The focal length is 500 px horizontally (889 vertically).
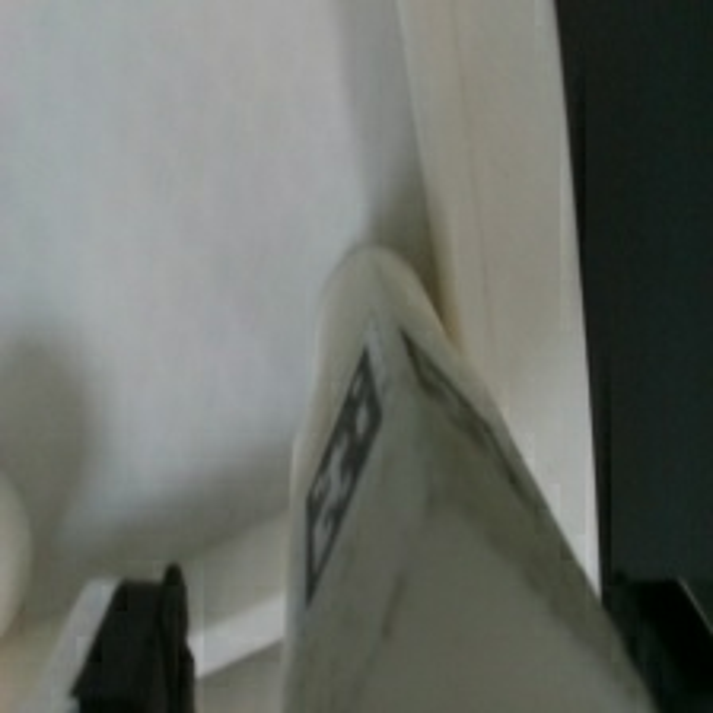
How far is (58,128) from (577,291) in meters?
0.124

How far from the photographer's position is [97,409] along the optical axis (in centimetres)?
13.3

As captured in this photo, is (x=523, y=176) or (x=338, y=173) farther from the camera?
(x=338, y=173)

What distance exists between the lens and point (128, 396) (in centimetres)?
13.3

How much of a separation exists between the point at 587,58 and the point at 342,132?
6.4 cm

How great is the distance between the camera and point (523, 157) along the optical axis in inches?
4.17

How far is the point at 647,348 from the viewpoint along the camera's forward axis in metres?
0.145

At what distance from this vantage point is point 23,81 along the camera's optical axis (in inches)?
4.73

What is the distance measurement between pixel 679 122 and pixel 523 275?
0.199 ft

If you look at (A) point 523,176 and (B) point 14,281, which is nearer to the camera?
(A) point 523,176

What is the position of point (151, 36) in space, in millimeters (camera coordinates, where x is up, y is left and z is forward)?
(42, 50, 121)

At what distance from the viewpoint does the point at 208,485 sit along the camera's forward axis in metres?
0.138

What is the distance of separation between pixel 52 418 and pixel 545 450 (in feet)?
0.411

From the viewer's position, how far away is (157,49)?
0.398 ft

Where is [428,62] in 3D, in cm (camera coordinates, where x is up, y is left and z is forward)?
(3.3, -1.4, 10.3)

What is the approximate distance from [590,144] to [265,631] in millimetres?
111

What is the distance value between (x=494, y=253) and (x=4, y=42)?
0.117 metres

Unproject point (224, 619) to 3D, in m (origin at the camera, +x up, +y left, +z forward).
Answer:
(-0.039, 0.036, 0.131)

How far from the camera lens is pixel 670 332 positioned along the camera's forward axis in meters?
0.145

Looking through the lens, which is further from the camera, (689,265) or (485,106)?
(689,265)

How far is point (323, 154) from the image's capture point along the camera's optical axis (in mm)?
128
